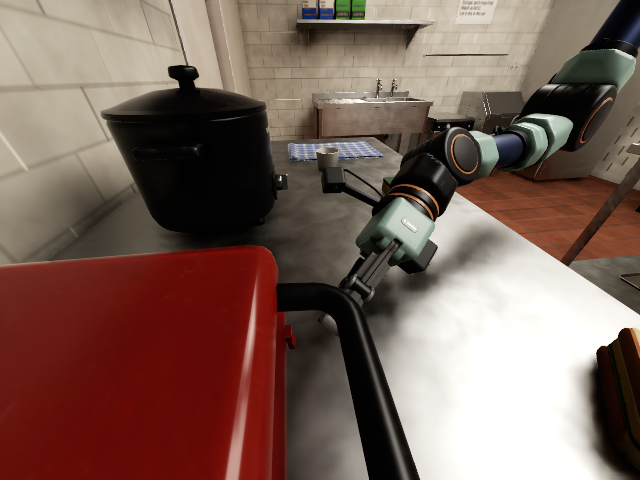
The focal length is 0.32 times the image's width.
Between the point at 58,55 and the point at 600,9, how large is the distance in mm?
3991

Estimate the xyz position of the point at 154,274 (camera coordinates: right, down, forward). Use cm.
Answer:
(-11.4, 2.4, 15.8)

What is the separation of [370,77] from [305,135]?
0.999m

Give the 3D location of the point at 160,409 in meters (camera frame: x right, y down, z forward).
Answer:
(-0.065, 0.069, 0.094)

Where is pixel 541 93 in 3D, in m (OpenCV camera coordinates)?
(0.375, -0.248, 0.389)

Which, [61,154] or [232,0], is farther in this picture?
[232,0]

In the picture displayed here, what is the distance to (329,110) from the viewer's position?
7.562 feet

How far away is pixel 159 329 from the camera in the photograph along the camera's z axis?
12.3 cm

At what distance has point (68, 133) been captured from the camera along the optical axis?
41.5 cm

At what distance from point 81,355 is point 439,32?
3678 mm

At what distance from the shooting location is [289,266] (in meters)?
0.343

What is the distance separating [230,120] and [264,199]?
0.457 feet

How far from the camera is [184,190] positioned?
1.137ft

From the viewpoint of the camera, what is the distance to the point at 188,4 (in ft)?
4.009

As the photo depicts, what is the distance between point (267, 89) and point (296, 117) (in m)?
0.430

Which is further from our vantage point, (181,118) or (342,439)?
(181,118)

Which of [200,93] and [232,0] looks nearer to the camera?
[200,93]

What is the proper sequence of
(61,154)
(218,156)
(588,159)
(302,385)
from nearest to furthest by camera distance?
(302,385), (218,156), (61,154), (588,159)

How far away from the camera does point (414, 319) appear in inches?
10.46

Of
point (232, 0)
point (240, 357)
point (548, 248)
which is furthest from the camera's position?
point (232, 0)

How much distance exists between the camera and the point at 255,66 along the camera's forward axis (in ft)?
8.259

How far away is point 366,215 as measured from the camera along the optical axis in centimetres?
46.6

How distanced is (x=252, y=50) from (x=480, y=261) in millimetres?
3075
